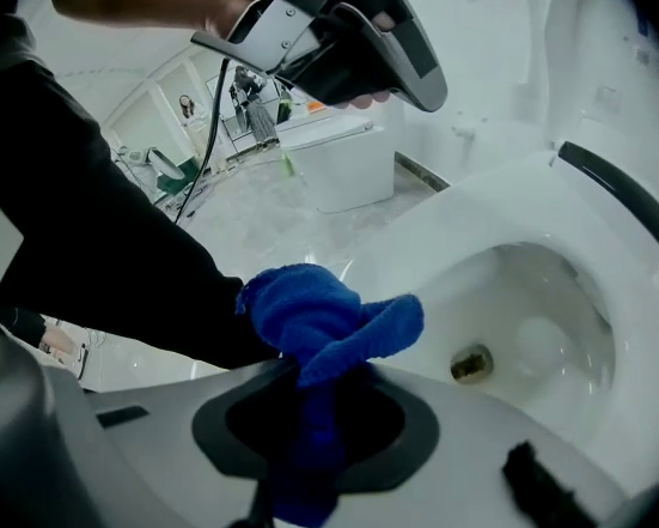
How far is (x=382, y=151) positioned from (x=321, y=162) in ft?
0.971

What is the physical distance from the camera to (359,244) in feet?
2.764

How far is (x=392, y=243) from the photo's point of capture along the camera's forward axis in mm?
180

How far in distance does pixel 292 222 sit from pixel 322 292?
3.421 ft

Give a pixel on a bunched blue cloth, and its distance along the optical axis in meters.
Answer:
(333, 313), 0.101 meters

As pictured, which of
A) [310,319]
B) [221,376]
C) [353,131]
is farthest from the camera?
[353,131]

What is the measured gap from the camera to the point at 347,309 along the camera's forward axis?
103mm

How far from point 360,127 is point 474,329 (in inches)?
33.06

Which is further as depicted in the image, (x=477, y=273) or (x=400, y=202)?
(x=400, y=202)

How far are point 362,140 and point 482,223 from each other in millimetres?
746

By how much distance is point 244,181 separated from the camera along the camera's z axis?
186.0 cm

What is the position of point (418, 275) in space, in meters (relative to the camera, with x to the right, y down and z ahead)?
(0.087, 0.011, 0.169)

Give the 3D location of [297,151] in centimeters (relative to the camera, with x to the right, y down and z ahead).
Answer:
(-14.1, -51.3, 74.3)

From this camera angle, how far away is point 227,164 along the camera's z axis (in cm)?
276.4

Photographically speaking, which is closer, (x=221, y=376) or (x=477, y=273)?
(x=221, y=376)

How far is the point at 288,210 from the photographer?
118.5 cm

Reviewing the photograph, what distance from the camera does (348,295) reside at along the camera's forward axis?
0.107 meters

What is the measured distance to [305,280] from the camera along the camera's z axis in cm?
10.9
